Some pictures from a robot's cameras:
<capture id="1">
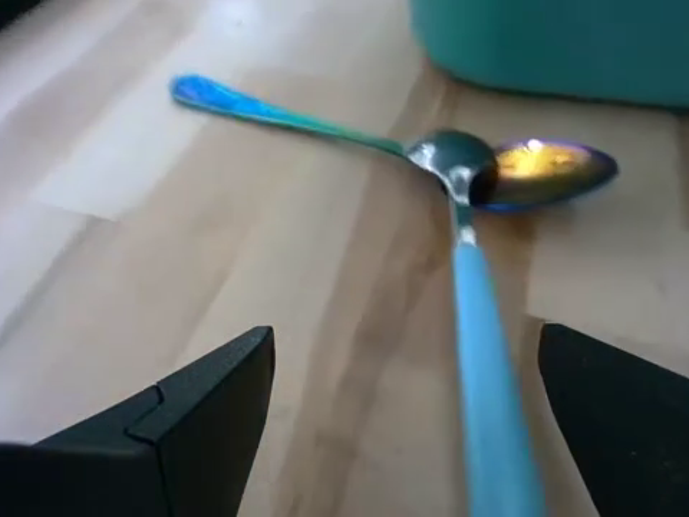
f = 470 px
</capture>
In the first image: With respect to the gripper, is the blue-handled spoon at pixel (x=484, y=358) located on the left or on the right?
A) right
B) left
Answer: A
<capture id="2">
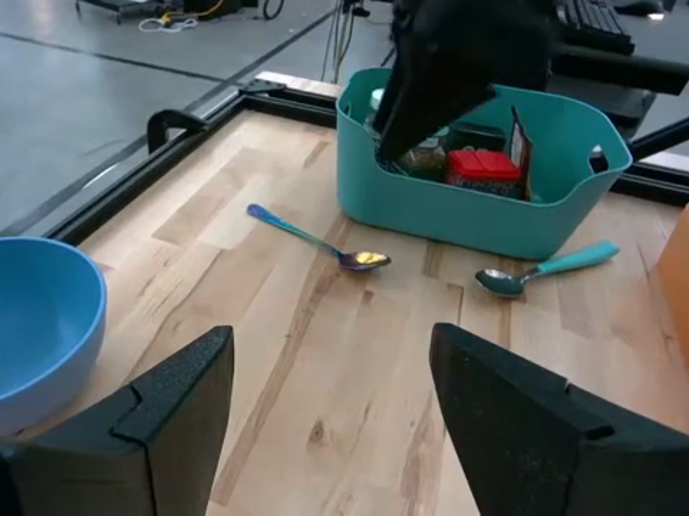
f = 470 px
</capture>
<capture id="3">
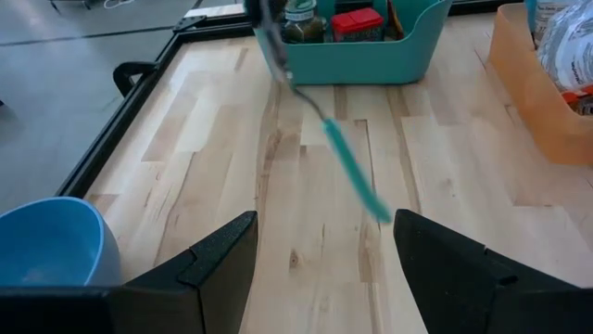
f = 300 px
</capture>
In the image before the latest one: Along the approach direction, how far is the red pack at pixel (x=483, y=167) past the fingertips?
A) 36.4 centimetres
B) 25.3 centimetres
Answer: A
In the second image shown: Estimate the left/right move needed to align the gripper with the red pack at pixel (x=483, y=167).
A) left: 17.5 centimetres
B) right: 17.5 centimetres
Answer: B
